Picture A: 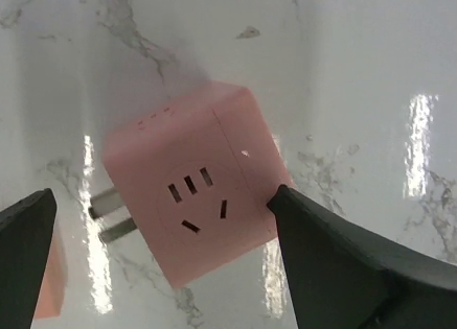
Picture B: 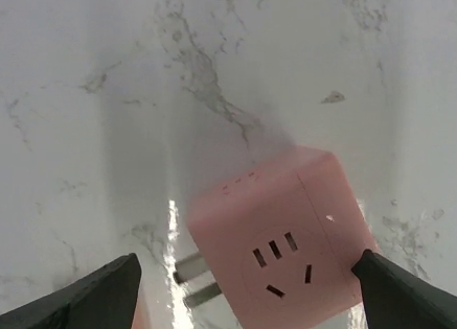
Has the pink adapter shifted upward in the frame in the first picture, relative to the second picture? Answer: yes
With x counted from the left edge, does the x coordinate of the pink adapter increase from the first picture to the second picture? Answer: yes
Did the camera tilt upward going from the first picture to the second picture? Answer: yes
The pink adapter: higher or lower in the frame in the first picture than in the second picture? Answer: higher
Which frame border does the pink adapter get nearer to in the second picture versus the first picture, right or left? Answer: right
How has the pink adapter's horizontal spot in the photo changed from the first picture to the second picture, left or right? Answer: right
